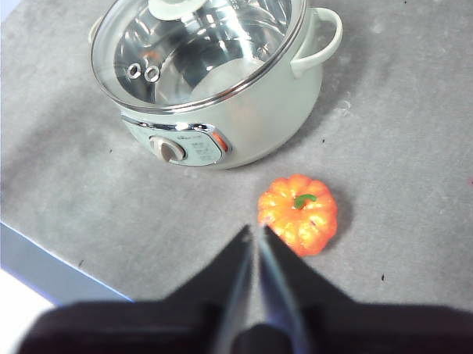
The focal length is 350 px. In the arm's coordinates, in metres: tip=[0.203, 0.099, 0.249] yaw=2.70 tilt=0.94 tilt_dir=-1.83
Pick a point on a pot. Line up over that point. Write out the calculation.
Pot: pixel (207, 64)
Spot straight below the gripper: (312, 322)
Offset right in the picture ≈ -0.121 m
Offset up in the picture ≈ 0.335 m
Picture right, in the arm's axes = (cos(yaw), sin(yaw)) = (cos(2.70), sin(2.70)) = (-0.904, 0.427)
Picture up, in the arm's axes = (-sin(yaw), cos(yaw)) = (-0.427, -0.904)
Move = offset right × picture right + offset up × picture up = -0.121 × (-0.904, 0.427) + 0.335 × (-0.427, -0.904) = (-0.034, -0.355) m
New position = tip + move = (0.203, 0.099) + (-0.034, -0.355) = (0.169, -0.256) m
Distance to move = √((-0.034)² + (-0.355)²) = 0.357 m
Lined up before moving (within 0.02 m)? 0.357 ≥ 0.02, so no
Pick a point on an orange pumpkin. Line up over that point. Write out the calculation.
Orange pumpkin: pixel (298, 207)
Spot straight below the gripper: (312, 322)
Offset right in the picture ≈ -0.001 m
Offset up in the picture ≈ 0.094 m
Picture right, in the arm's axes = (cos(yaw), sin(yaw)) = (cos(2.70), sin(2.70)) = (-0.904, 0.427)
Picture up, in the arm's axes = (-sin(yaw), cos(yaw)) = (-0.427, -0.904)
Move = offset right × picture right + offset up × picture up = -0.001 × (-0.904, 0.427) + 0.094 × (-0.427, -0.904) = (-0.039, -0.085) m
New position = tip + move = (0.203, 0.099) + (-0.039, -0.085) = (0.164, 0.014) m
Distance to move = √((-0.039)² + (-0.085)²) = 0.094 m
Lined up before moving (within 0.02 m)? 0.094 ≥ 0.02, so no
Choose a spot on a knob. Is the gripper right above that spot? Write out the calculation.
Knob: pixel (167, 150)
Spot straight below the gripper: (312, 322)
Offset right in the picture ≈ -0.129 m
Offset up in the picture ≈ 0.154 m
Picture right, in the arm's axes = (cos(yaw), sin(yaw)) = (cos(2.70), sin(2.70)) = (-0.904, 0.427)
Picture up, in the arm's axes = (-sin(yaw), cos(yaw)) = (-0.427, -0.904)
Move = offset right × picture right + offset up × picture up = -0.129 × (-0.904, 0.427) + 0.154 × (-0.427, -0.904) = (0.051, -0.194) m
New position = tip + move = (0.203, 0.099) + (0.051, -0.194) = (0.254, -0.095) m
Distance to move = √(0.051² + (-0.194)²) = 0.201 m
Lined up (within 0.02 m)? 0.201 ≥ 0.02, so no
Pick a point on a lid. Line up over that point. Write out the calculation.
Lid: pixel (181, 64)
Spot straight below the gripper: (312, 322)
Offset right in the picture ≈ -0.151 m
Offset up in the picture ≈ 0.324 m
Picture right, in the arm's axes = (cos(yaw), sin(yaw)) = (cos(2.70), sin(2.70)) = (-0.904, 0.427)
Picture up, in the arm's axes = (-sin(yaw), cos(yaw)) = (-0.427, -0.904)
Move = offset right × picture right + offset up × picture up = -0.151 × (-0.904, 0.427) + 0.324 × (-0.427, -0.904) = (-0.002, -0.357) m
New position = tip + move = (0.203, 0.099) + (-0.002, -0.357) = (0.201, -0.258) m
Distance to move = √((-0.002)² + (-0.357)²) = 0.357 m
Lined up before moving (within 0.02 m)? 0.357 ≥ 0.02, so no
